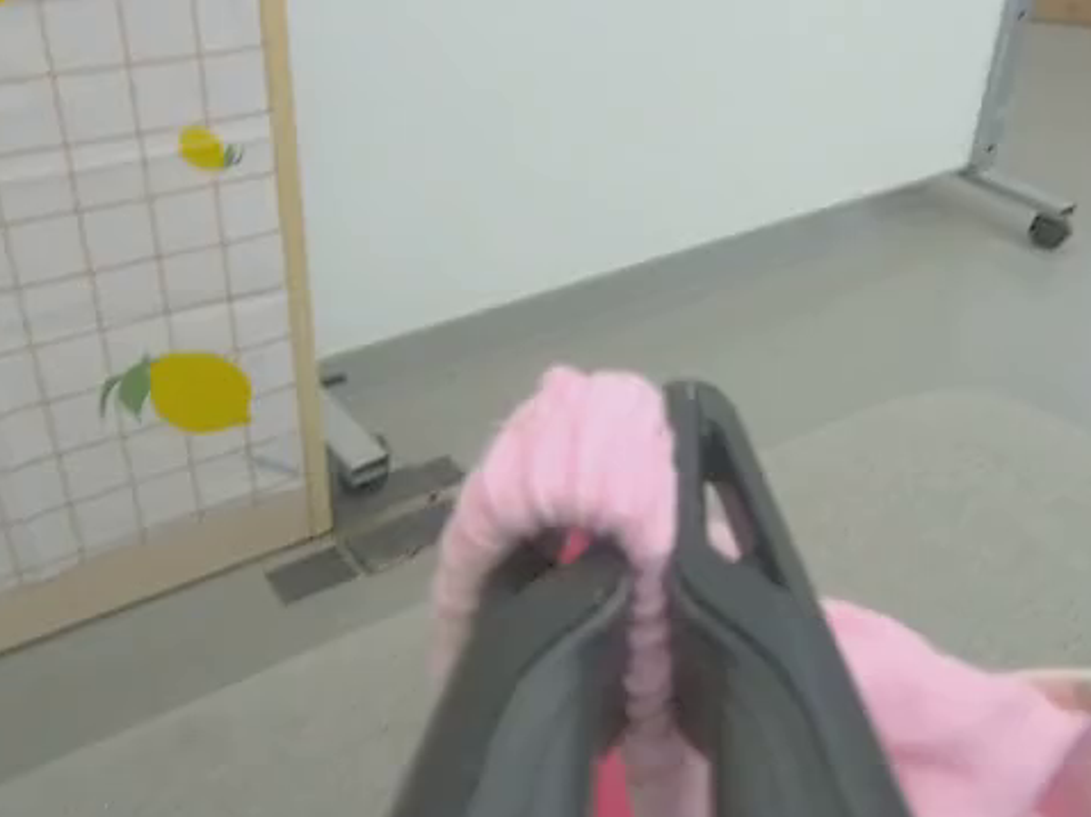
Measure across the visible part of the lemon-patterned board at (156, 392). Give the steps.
True size ≈ 11.7 cm
Opposite edges: (101, 392), (249, 392)
Apparent size = 249 − 101 = 148 px
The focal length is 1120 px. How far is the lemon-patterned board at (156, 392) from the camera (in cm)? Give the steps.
Distance = focal length × true size / apparent size = 1120 × 11.7 / 148 = 88.5 cm
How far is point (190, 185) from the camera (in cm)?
84.5
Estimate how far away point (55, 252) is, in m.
0.806
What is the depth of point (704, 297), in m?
1.607
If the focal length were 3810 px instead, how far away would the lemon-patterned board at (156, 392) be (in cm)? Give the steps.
Distance = focal length × true size / apparent size = 3810 × 11.7 / 148 = 301.2 cm
